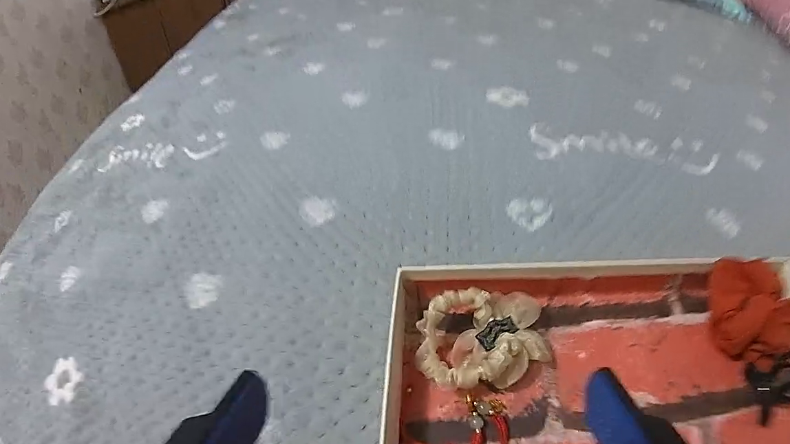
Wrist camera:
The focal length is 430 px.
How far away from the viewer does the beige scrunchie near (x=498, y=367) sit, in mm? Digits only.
243
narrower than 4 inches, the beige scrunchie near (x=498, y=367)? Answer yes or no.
Yes.
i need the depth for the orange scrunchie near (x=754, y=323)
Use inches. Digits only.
8.6
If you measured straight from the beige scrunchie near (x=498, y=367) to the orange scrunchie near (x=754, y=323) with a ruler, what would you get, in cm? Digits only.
18.0
